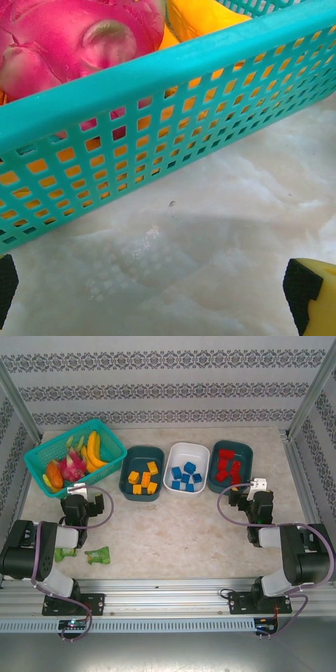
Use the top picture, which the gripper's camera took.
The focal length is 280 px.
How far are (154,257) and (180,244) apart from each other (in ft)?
0.055

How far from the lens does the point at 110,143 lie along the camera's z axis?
4.12 inches

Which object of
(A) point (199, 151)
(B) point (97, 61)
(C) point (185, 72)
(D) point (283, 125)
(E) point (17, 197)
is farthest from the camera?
(D) point (283, 125)

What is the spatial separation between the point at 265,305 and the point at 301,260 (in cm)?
6.1

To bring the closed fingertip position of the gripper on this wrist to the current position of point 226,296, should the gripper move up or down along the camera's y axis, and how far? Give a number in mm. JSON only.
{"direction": "down", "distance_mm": 29}

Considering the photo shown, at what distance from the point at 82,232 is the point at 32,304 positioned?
0.145 feet

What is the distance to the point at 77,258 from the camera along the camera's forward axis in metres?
0.149

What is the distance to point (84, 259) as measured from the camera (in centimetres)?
14.8

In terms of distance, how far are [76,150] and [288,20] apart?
8.2cm

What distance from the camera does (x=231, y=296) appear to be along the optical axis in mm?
139

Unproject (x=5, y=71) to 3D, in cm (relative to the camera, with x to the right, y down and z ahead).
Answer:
(-8.2, -4.9, 13.2)

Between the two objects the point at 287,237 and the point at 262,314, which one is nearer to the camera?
the point at 262,314

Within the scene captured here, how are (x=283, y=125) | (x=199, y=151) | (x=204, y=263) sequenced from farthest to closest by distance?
(x=283, y=125)
(x=199, y=151)
(x=204, y=263)

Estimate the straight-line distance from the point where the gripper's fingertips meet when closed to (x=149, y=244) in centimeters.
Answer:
6.2

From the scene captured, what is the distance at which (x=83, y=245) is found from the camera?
15.4 centimetres

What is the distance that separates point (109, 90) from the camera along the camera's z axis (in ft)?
0.230

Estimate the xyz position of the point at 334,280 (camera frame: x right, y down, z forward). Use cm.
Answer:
(4.5, 3.0, 7.6)

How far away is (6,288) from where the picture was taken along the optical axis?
3.37 inches

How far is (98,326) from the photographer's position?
5.07 inches

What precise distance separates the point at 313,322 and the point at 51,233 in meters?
0.135

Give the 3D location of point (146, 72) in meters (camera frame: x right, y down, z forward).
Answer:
(-0.006, -0.026, 0.074)

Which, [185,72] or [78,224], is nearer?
[185,72]

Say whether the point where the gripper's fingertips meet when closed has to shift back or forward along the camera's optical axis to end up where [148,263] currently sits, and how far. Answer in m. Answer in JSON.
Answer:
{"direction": "forward", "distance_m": 0.055}

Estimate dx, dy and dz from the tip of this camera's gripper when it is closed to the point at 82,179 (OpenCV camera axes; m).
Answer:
(-0.031, -0.030, 0.026)

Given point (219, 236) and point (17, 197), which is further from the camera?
point (219, 236)

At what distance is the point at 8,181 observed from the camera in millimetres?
93

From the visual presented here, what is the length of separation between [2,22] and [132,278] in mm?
151
